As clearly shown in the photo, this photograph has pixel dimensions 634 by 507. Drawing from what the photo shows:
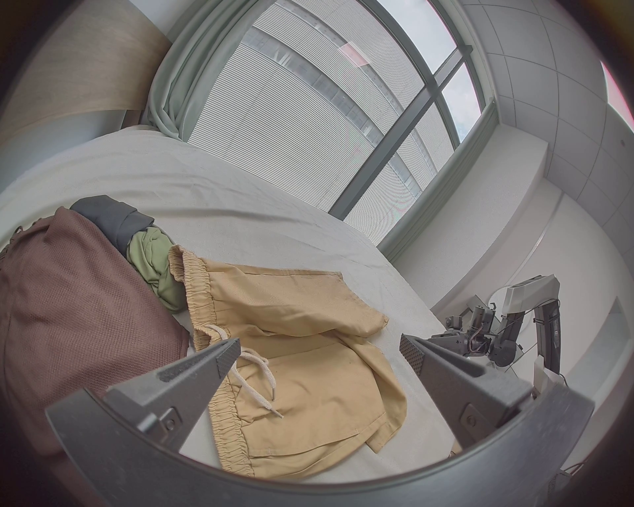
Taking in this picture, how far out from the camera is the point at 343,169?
1336mm

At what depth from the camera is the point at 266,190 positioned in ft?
2.824

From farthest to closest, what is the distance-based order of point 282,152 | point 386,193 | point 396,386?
1. point 386,193
2. point 282,152
3. point 396,386

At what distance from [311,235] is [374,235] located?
1313mm

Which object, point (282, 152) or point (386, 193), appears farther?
point (386, 193)

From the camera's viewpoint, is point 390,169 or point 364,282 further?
point 390,169

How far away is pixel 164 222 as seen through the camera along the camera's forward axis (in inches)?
10.55

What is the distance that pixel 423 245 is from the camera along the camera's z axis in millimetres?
1871

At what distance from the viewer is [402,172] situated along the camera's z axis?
4.717 feet

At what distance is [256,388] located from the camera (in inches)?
6.57

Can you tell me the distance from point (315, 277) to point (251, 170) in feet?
3.177

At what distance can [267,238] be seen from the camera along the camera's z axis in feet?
1.568

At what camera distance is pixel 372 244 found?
1.524 meters

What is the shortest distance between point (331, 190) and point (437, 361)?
149.7cm

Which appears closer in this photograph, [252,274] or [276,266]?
[252,274]

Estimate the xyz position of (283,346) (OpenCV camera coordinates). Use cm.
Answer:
(-5.0, 14.2, 23.9)

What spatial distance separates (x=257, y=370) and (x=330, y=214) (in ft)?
4.864

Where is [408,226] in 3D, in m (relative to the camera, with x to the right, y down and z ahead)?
(1.031, -0.311, 1.757)

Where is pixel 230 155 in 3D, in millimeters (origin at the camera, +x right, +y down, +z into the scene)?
(-551, -631, 929)

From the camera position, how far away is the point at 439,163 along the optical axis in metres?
1.516

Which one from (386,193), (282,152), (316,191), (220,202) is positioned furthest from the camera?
(386,193)

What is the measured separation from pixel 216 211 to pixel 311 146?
98.8cm

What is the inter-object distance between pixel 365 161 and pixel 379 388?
1563 mm
